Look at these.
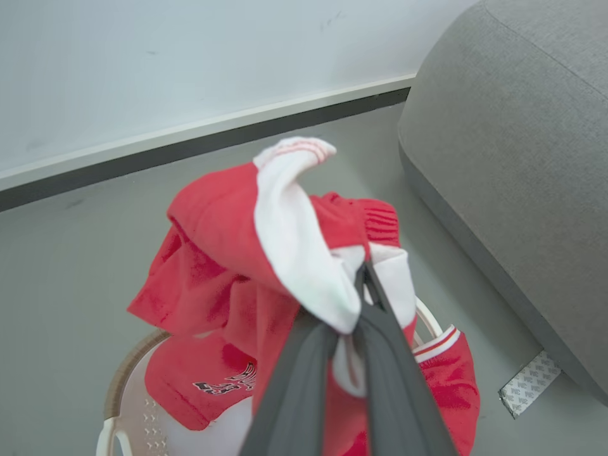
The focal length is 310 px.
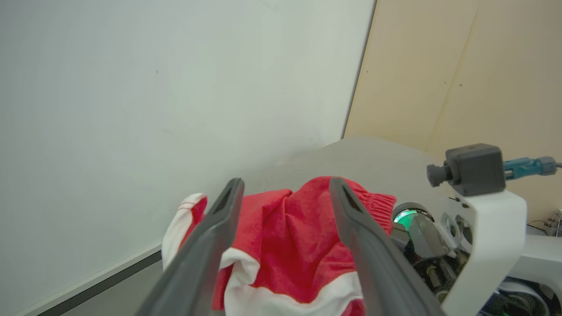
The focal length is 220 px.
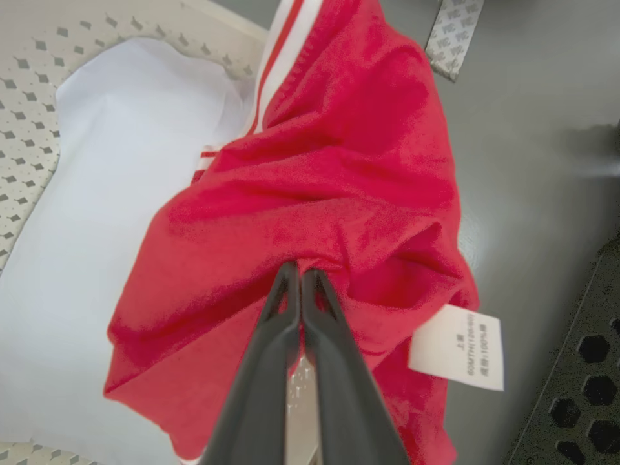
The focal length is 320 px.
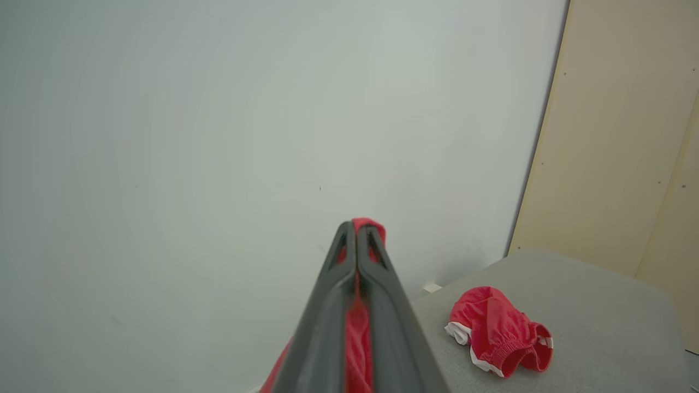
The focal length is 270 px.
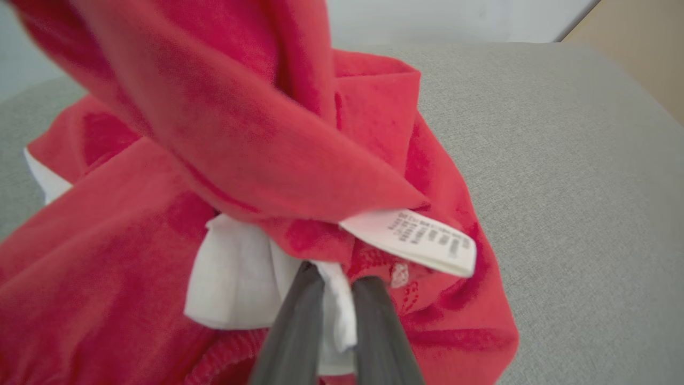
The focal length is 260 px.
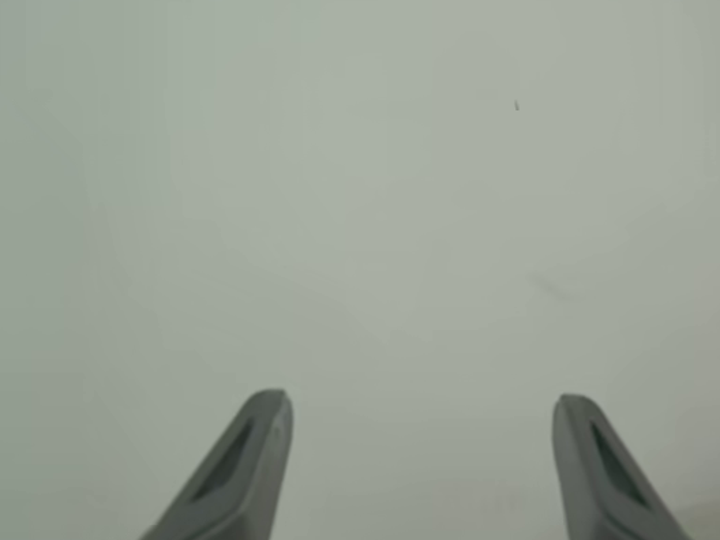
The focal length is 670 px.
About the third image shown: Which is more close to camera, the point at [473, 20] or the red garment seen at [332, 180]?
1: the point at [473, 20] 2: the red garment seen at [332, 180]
2: the red garment seen at [332, 180]
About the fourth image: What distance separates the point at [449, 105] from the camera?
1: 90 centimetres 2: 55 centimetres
1: 90 centimetres
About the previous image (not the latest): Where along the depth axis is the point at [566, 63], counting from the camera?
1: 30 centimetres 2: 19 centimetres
1: 30 centimetres
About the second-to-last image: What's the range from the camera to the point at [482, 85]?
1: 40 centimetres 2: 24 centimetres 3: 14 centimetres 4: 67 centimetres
2: 24 centimetres
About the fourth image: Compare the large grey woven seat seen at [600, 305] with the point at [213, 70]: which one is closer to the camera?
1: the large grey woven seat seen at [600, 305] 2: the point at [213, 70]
2: the point at [213, 70]
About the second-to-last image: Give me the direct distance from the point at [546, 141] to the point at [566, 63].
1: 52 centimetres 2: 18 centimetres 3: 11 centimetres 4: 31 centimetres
2: 18 centimetres
